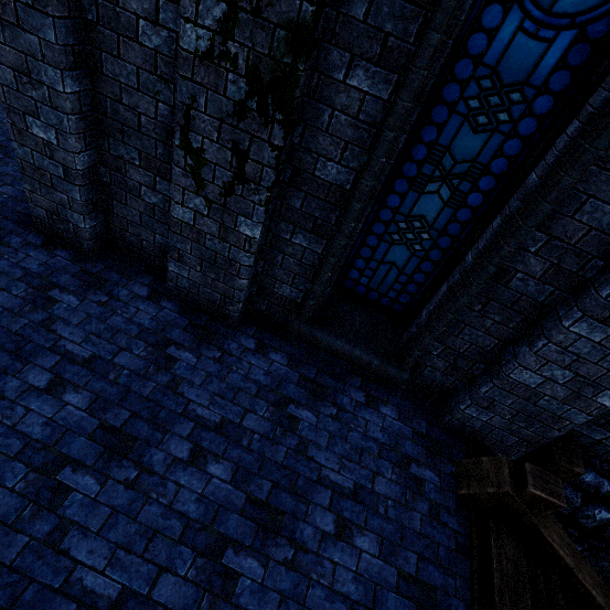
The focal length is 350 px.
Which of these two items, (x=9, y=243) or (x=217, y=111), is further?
(x=9, y=243)

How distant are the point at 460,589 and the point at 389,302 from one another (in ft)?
9.59

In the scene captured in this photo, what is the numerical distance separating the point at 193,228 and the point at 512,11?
3.16 meters

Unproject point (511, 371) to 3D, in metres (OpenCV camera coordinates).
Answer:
(2.07, 0.67, 3.56)

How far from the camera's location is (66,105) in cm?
336

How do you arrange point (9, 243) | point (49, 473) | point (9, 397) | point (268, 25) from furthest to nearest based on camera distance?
1. point (9, 243)
2. point (9, 397)
3. point (49, 473)
4. point (268, 25)

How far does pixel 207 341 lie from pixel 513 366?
3306mm

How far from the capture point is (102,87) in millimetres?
3441

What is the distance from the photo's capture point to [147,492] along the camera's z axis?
114 inches

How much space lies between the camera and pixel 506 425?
400 centimetres

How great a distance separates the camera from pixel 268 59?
8.55 ft

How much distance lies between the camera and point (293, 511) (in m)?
3.16

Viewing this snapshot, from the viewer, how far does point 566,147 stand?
2.56m

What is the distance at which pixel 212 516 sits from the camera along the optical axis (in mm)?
2929

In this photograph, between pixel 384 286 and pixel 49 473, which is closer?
pixel 49 473

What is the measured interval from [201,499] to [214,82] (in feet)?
11.3

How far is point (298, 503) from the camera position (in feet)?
10.6

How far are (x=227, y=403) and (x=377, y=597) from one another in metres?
2.17

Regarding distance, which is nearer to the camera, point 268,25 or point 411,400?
point 268,25

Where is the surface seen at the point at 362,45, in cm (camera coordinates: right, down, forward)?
(41, -187, 263)

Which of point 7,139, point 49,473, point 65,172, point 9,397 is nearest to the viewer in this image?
point 49,473

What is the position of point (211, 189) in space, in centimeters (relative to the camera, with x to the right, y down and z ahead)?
(-89, -110, 339)

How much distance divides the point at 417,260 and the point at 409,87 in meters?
1.88
